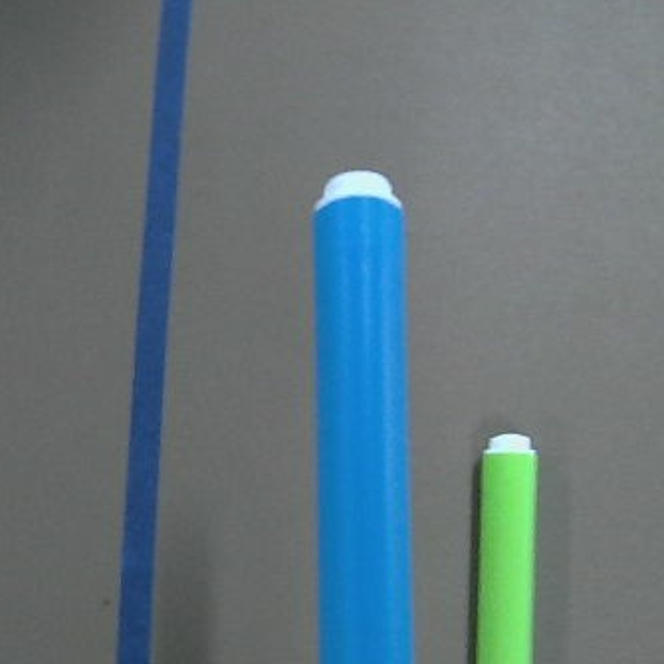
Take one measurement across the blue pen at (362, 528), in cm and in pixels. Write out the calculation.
Actual size ≈ 1.4 cm
Endpoints: (318, 529), (409, 527)
Size in pixels = sqrt((409 - 318)^2 + (529 - 527)^2) = 91 px
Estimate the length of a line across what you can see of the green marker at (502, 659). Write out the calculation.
Actual size ≈ 1.7 cm
Endpoints: (472, 659), (534, 660)
Size in pixels = sqrt((534 - 472)^2 + (660 - 659)^2) = 62 px
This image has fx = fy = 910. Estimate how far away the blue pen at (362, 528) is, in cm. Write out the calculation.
Distance = focal length * actual size / size in pixels = 910 * 1.4 / 91 = 14.0 cm
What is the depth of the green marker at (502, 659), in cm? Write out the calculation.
Distance = focal length * actual size / size in pixels = 910 * 1.7 / 62 = 25.0 cm
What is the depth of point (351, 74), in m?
0.304
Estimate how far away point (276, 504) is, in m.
0.282
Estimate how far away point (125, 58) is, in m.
0.308
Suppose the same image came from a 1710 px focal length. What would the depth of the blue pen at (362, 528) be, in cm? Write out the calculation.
Distance = focal length * actual size / size in pixels = 1710 * 1.4 / 91 = 26.3 cm
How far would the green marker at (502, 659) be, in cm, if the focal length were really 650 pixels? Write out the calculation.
Distance = focal length * actual size / size in pixels = 650 * 1.7 / 62 = 17.8 cm
